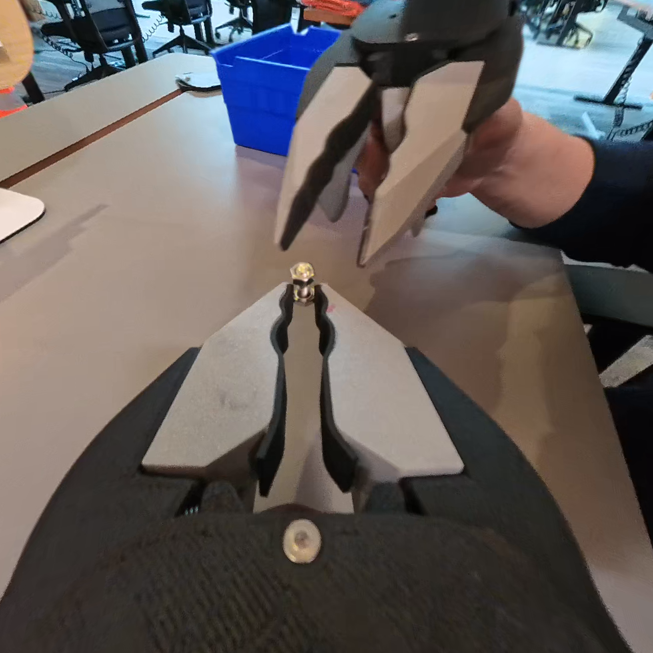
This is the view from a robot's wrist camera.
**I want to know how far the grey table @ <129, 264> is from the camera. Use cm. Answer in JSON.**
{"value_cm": 27.3}

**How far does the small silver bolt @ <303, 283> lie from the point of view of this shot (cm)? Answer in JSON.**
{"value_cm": 13.2}

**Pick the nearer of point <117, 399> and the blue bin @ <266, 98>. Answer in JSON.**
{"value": "point <117, 399>"}

